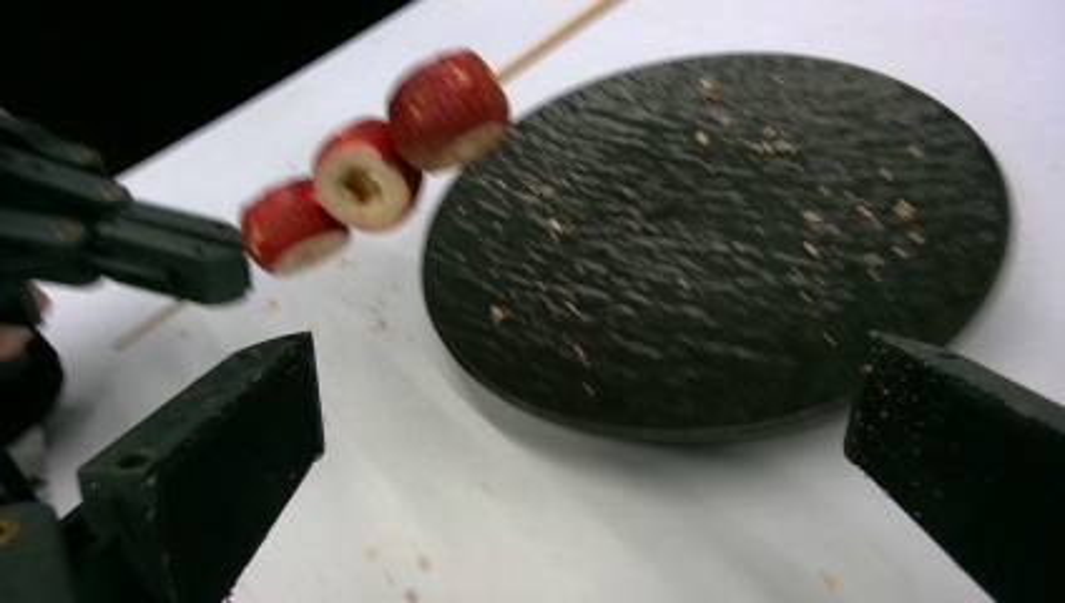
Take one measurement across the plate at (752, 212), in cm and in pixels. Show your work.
True span ≈ 19.7 cm
Edges: (439, 329), (993, 158)
Apparent span = √((993 − 439)² + (329 − 158)²) = 580 px
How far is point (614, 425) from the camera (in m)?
0.156
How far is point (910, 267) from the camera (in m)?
0.169
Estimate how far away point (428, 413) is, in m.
0.206
